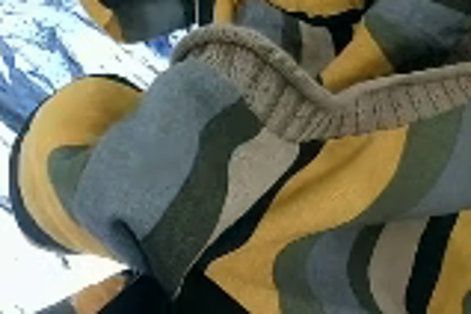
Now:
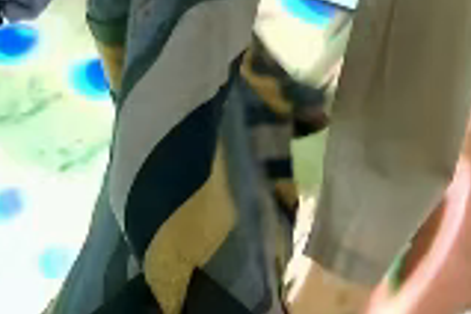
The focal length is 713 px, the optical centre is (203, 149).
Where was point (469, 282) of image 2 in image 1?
out of view
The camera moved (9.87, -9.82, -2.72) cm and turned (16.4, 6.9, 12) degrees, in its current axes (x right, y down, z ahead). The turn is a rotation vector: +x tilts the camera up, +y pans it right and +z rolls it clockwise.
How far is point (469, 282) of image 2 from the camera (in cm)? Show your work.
In image 1: out of view, so can't triangulate
Depth ~ 54.1 cm
